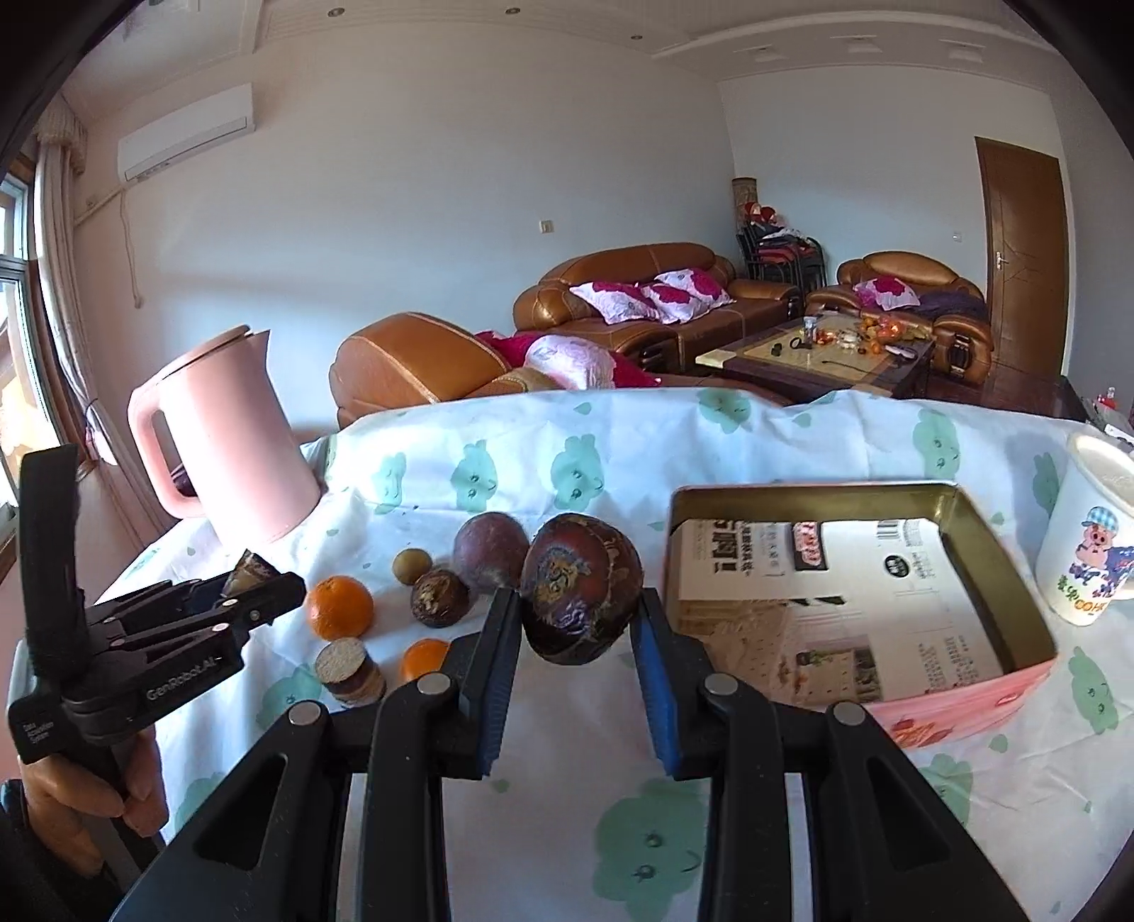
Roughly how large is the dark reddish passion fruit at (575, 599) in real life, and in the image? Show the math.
Physical size ≈ 3.9 cm
Edge pixels: (560, 664), (596, 519)
Size in the image = √((596 - 560)² + (664 - 519)²) = 149 px
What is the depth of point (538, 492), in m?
0.345
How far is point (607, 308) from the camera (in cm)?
225.3
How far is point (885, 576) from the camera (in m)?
0.210
